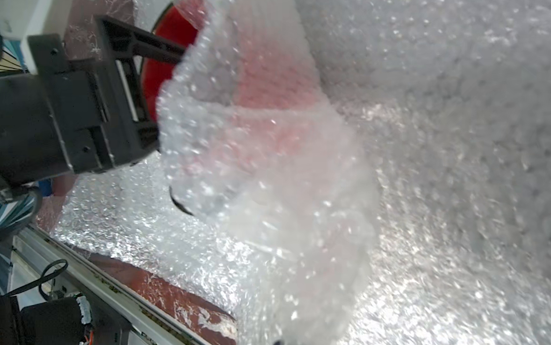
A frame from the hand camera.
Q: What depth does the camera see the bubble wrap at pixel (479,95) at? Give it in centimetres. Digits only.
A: 16.8
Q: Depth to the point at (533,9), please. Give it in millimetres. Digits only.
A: 156
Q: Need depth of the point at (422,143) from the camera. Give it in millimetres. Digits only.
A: 185
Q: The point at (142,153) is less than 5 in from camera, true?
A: no
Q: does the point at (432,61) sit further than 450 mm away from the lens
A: no
